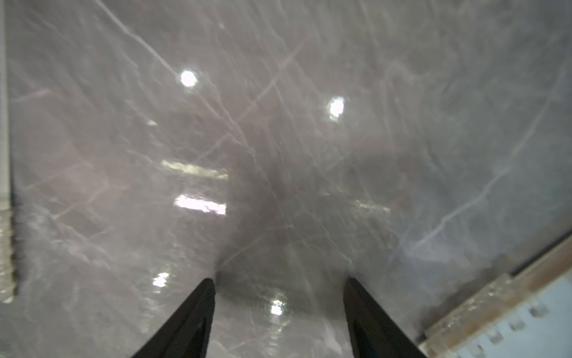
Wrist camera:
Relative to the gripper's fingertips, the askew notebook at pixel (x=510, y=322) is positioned 9.9 cm right, 0.4 cm down and 1.0 cm back.
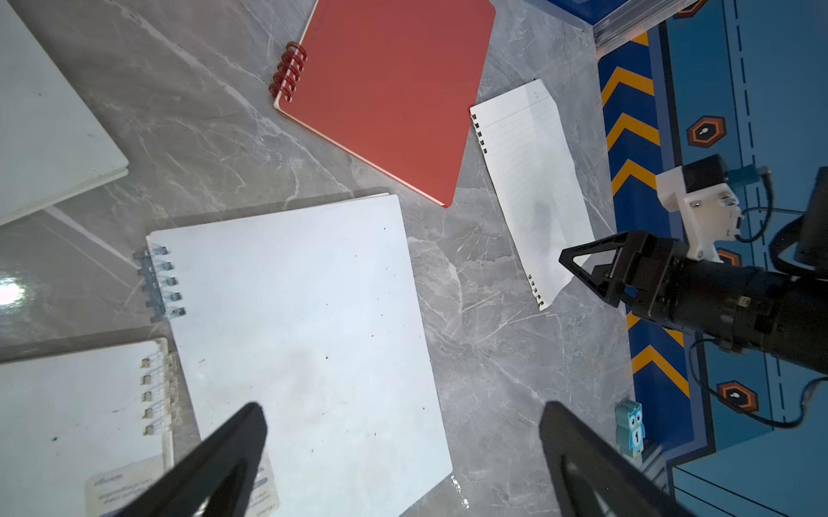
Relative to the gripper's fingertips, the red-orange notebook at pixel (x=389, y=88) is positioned 1.5 cm left, 9.6 cm up and 25.7 cm forward.
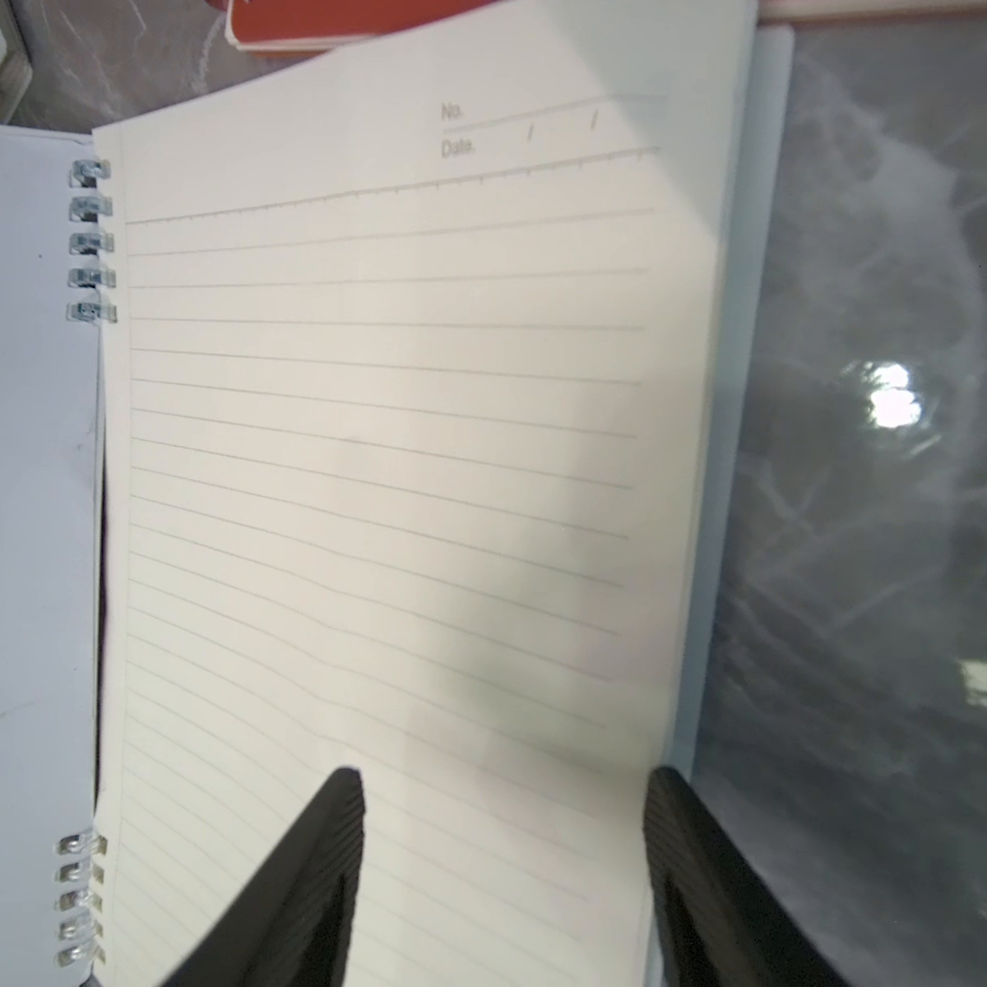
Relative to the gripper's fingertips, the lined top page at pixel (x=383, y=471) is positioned 3.1 cm left, 3.1 cm up and 5.7 cm forward.
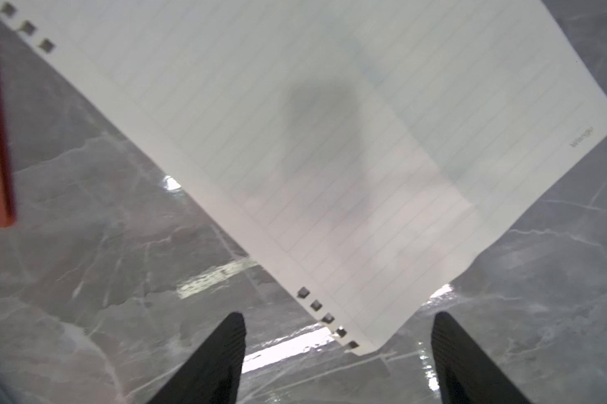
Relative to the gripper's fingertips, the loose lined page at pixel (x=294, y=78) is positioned 2.3 cm left, 6.6 cm up and 7.3 cm forward.
